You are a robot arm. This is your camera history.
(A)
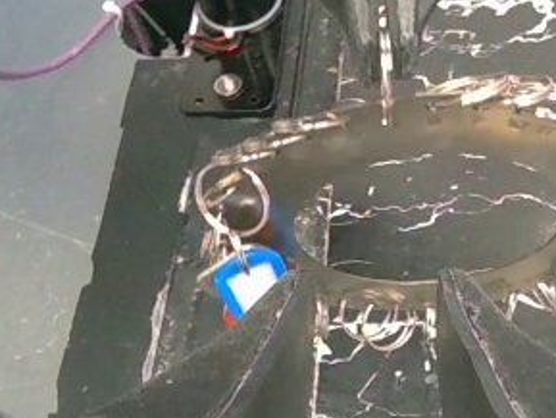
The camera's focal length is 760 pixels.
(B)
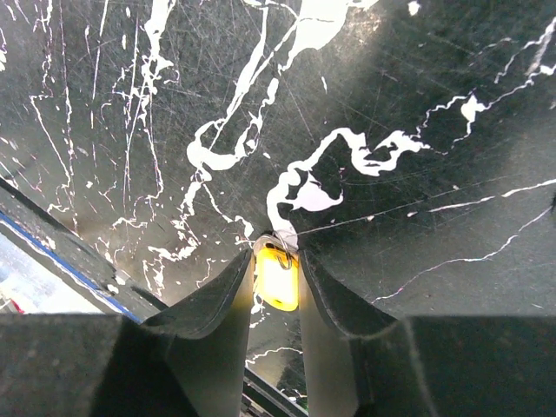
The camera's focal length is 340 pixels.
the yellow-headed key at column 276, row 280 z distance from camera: 6 inches
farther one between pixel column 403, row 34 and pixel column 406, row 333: pixel column 403, row 34
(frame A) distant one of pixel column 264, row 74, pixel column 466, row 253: pixel column 264, row 74
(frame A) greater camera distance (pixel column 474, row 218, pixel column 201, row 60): pixel column 201, row 60
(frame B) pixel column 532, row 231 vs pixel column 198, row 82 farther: pixel column 198, row 82
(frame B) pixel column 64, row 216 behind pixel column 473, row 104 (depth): 7 inches
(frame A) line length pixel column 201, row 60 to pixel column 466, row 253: 10 inches
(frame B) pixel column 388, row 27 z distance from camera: 3 inches
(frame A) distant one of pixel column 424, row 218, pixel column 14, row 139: pixel column 14, row 139
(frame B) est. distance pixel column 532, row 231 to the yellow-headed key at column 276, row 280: 4 inches
